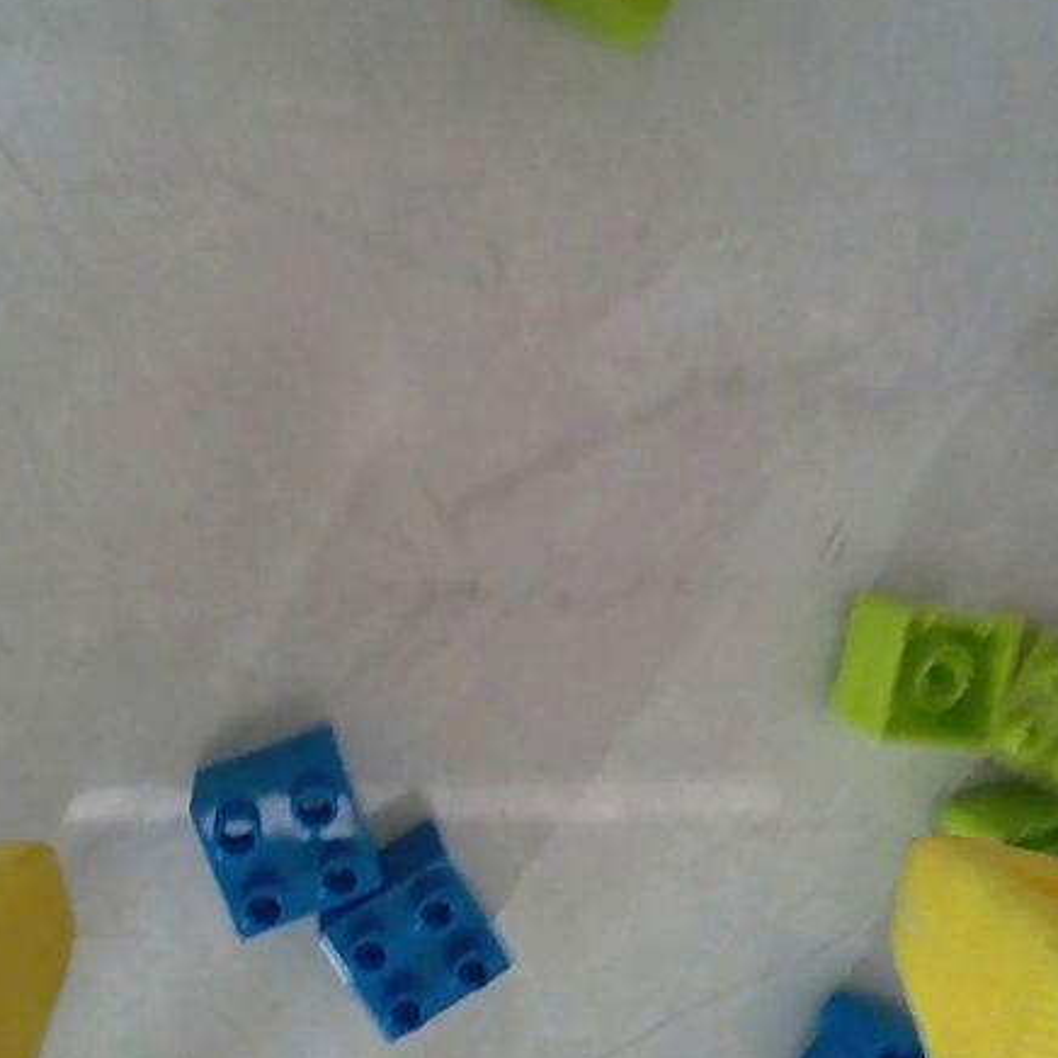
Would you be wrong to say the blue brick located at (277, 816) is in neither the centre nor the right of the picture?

No

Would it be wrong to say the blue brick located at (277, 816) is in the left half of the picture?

No

